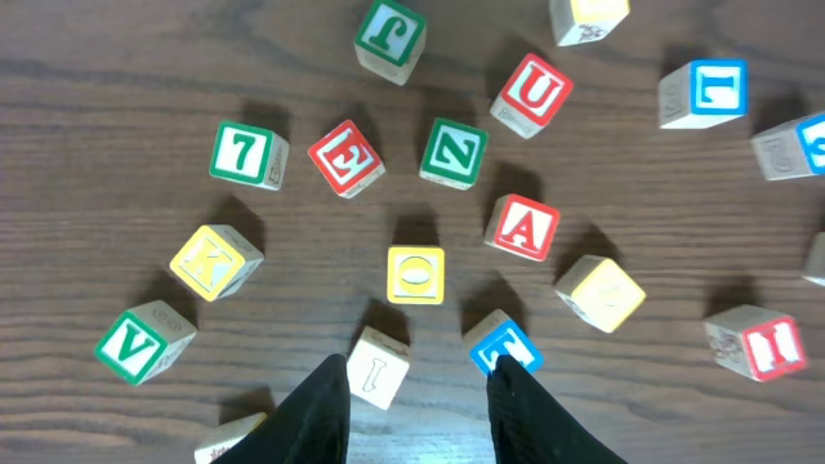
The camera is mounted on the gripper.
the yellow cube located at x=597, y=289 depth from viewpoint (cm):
22.3
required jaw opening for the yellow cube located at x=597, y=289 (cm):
3.8
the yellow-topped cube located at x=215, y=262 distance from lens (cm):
22.0
